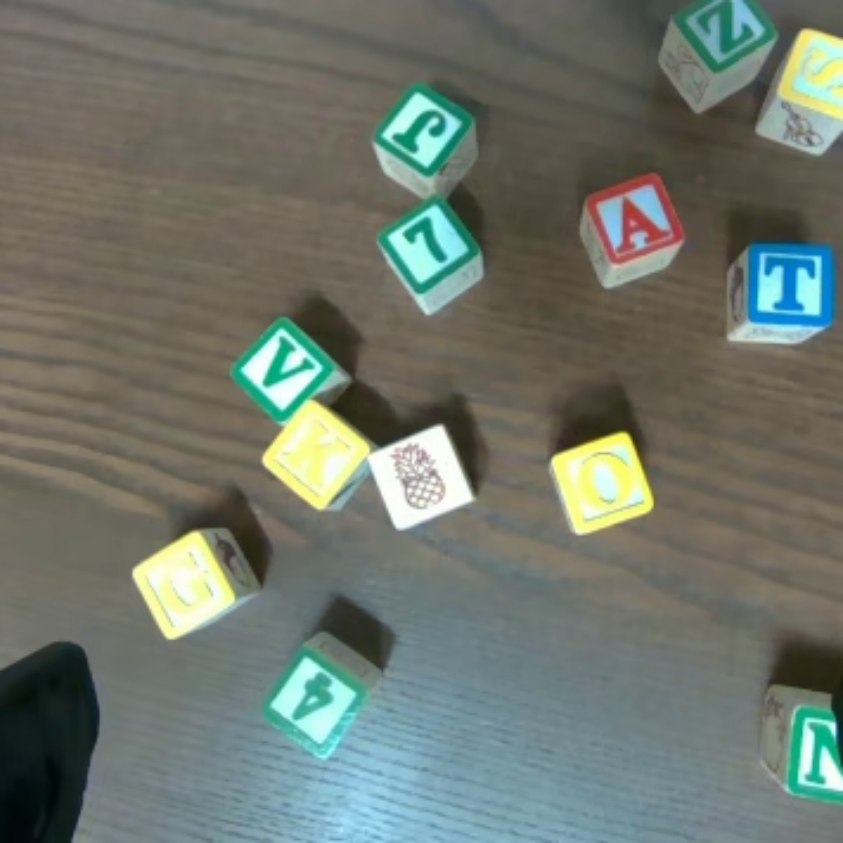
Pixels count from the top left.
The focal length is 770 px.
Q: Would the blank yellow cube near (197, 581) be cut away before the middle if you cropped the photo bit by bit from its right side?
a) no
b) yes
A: a
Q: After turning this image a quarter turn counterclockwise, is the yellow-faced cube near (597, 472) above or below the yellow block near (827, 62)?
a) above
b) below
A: b
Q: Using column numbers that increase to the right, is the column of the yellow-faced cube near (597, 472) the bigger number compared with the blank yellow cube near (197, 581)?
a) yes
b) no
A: a
